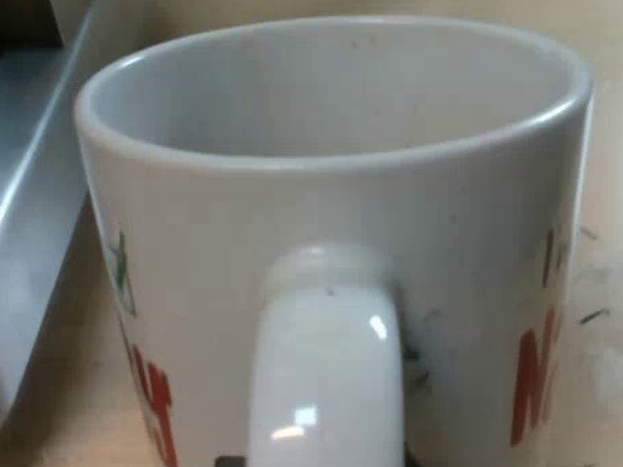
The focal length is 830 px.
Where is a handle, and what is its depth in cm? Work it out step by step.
Position in the image: (323, 420)
Endpoints: (247, 454), (403, 454)
Size in the image = 403 - 247 = 156 px
True size ≈ 1.7 cm
Distance = focal length × true size / size in the image = 830 × 1.7 / 156 = 9.0 cm
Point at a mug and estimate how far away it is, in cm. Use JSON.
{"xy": [337, 162], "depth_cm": 10.7}
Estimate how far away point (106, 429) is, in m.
0.22
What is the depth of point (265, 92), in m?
0.17
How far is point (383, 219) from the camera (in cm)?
11.1
